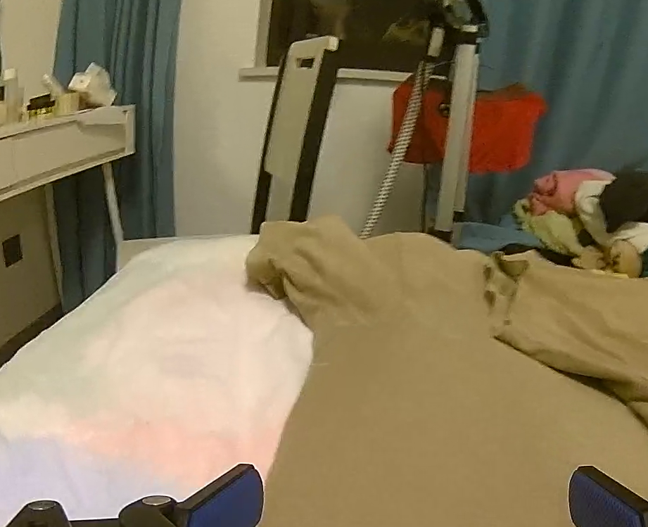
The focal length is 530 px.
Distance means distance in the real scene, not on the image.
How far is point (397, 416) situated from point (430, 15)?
2.500 feet

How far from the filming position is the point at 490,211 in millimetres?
1450

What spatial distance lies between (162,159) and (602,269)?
137.3cm

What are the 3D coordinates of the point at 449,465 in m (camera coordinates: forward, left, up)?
(0.278, -0.069, -0.114)

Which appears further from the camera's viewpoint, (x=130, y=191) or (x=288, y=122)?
(x=130, y=191)

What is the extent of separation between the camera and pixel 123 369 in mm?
368

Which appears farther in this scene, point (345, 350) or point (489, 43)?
point (489, 43)

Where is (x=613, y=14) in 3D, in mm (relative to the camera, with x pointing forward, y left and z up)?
(1247, -786, 763)

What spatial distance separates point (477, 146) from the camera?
45.47 inches

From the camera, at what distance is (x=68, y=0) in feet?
4.898

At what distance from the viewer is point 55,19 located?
4.950 feet

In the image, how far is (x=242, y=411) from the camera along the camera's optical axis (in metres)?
0.331

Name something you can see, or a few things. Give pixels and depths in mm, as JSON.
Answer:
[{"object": "tan sweatshirt", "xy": [448, 419], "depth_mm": 316}, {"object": "garment steamer stand", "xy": [459, 114], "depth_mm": 968}]

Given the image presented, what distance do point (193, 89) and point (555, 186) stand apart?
3.867 ft

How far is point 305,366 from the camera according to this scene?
0.379 meters

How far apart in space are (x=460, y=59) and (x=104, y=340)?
2.686 feet

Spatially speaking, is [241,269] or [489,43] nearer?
[241,269]

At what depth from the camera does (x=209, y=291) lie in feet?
1.590
